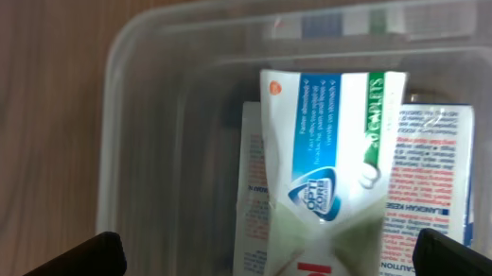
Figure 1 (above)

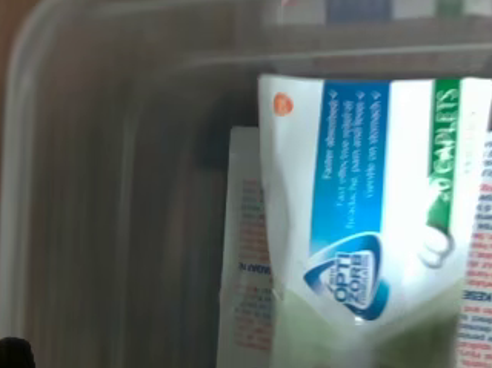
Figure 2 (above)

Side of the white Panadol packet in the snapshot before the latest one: right.
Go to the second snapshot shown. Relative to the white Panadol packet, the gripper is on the left.
